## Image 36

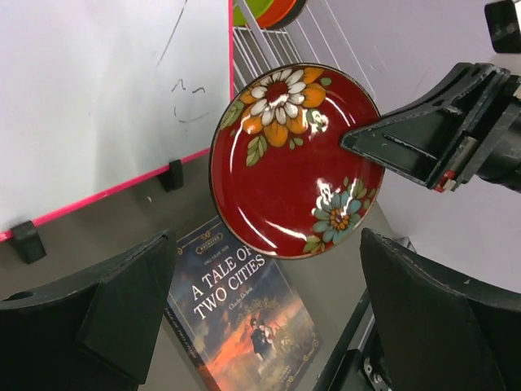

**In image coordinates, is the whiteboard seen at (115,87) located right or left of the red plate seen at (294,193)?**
left

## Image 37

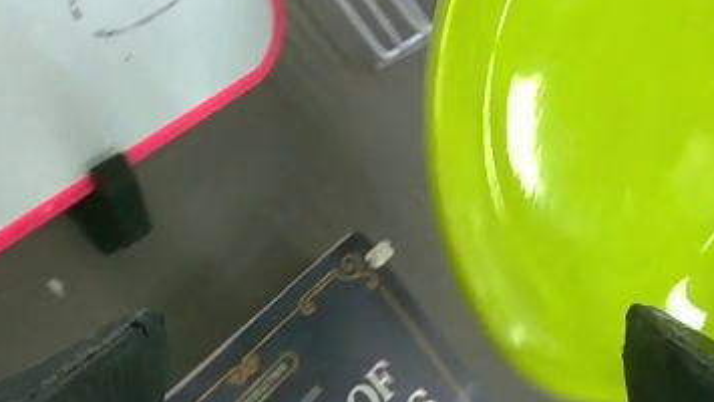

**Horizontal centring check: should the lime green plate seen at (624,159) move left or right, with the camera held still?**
left

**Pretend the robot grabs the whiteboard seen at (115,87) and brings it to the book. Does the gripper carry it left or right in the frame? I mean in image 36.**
right

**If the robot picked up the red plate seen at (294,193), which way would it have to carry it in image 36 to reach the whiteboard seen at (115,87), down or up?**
up

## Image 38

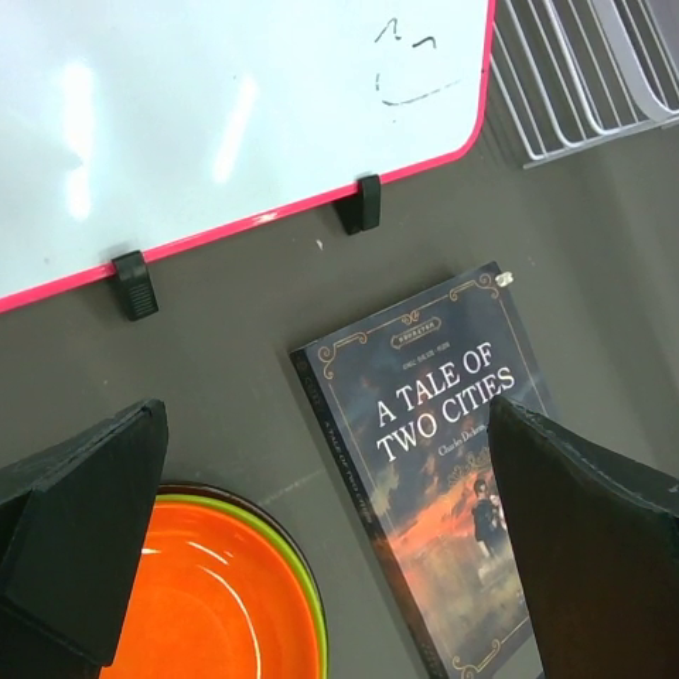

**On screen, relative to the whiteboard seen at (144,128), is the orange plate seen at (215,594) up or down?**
down

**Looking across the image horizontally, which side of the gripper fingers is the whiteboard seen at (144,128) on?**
left

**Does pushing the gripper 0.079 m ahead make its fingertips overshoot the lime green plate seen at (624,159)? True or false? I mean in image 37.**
True

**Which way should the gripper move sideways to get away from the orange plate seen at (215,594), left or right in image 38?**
right

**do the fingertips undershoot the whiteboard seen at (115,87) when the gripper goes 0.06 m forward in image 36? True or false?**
True

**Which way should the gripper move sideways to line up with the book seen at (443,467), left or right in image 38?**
right

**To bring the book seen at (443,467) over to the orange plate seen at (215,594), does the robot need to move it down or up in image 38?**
down

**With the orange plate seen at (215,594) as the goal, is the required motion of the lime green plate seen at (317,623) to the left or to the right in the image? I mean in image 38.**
left

